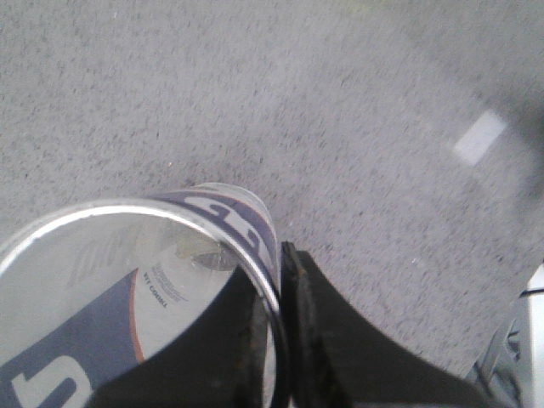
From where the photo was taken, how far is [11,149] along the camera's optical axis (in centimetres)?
31.0

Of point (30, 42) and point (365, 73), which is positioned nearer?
point (30, 42)

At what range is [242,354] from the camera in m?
0.068

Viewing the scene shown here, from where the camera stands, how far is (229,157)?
0.347m

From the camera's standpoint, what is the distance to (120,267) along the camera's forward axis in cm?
17.6

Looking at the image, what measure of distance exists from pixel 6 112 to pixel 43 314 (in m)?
0.241

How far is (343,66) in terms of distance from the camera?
0.404 metres

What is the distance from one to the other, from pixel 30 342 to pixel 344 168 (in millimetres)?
283

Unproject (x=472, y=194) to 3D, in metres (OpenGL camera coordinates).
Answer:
(0.184, -0.007, -0.390)

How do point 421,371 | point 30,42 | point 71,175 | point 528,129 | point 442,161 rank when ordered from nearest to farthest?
point 421,371
point 71,175
point 30,42
point 442,161
point 528,129

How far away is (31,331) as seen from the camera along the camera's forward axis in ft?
0.432

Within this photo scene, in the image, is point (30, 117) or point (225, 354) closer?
point (225, 354)

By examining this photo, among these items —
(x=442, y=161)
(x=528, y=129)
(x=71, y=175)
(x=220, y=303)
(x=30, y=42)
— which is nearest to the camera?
(x=220, y=303)

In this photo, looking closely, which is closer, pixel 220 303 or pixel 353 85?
pixel 220 303

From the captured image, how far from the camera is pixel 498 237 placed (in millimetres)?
381

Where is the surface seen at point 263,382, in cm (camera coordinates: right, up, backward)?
(-0.2, -4.1, -8.9)

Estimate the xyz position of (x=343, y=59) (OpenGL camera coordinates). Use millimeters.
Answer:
(69, 123, -407)

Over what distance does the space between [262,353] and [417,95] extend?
37.7cm

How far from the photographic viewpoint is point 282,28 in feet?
1.323

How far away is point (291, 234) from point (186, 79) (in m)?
0.160

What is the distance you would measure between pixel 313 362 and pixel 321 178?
0.955ft

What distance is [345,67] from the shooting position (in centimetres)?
40.4

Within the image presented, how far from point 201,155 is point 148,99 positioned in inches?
2.58
